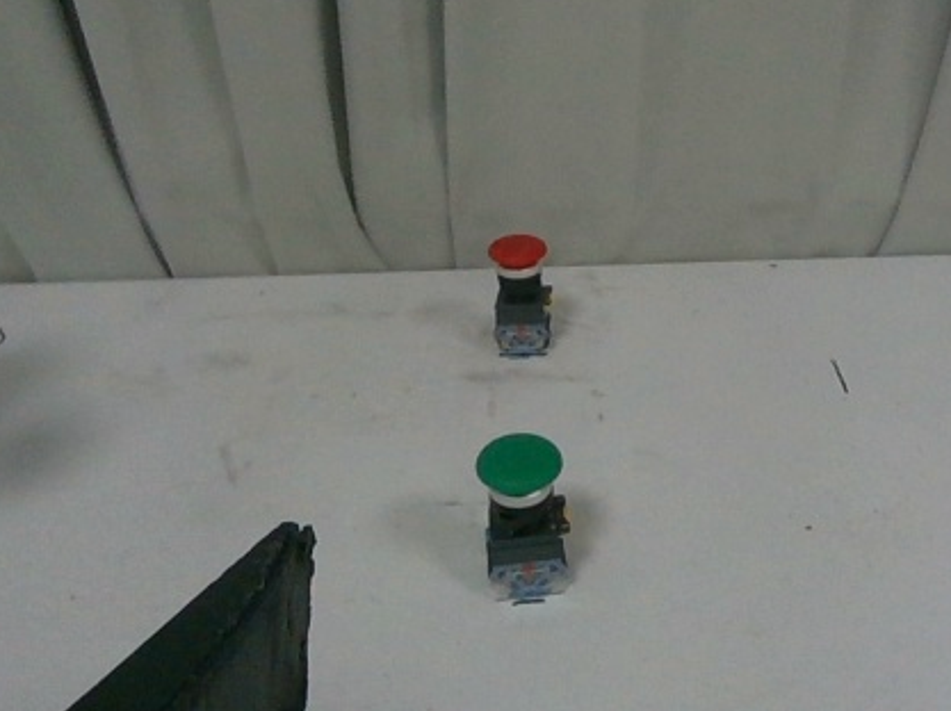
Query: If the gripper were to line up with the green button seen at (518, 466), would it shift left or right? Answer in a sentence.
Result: The side of the gripper that the green button seen at (518, 466) is on is the left.
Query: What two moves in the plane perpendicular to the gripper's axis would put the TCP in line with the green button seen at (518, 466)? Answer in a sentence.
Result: The alignment correction needed for the green button seen at (518, 466) in gripper coordinates is 1.3 in to the left and 7.1 in down.
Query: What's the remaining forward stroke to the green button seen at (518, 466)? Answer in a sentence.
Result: For the fingertips to be even with the green button seen at (518, 466), the arm must advance 9.2 in.
